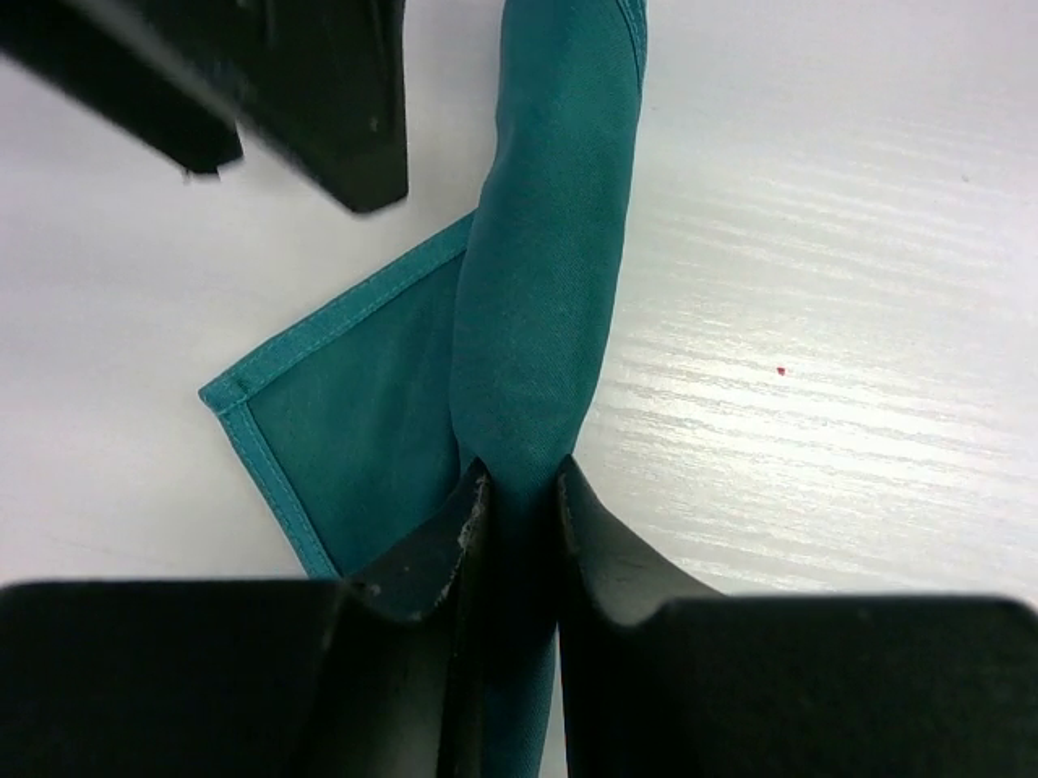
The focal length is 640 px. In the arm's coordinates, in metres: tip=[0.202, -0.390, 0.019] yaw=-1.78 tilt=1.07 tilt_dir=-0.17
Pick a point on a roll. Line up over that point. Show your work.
Roll: at (544, 243)
Going straight down, the gripper lands at: (520, 471)
Error right in the picture ≈ 0.007 m
Error up in the picture ≈ 0.048 m
Picture right, in the arm's axes = (cos(yaw), sin(yaw)) = (cos(-1.78), sin(-1.78)) = (-0.208, -0.978)
Picture up, in the arm's axes = (-sin(yaw), cos(yaw)) = (0.978, -0.208)
Move = error right · picture right + error up · picture up = 0.007 · (-0.208, -0.978) + 0.048 · (0.978, -0.208) = (0.045, -0.017) m
Target = tip + move = (0.202, -0.390) + (0.045, -0.017) = (0.247, -0.407) m
Length of the move = √(0.045² + (-0.017)²) = 0.048 m
Lined up before moving (within 0.02 m)? 0.048 ≥ 0.02, so no
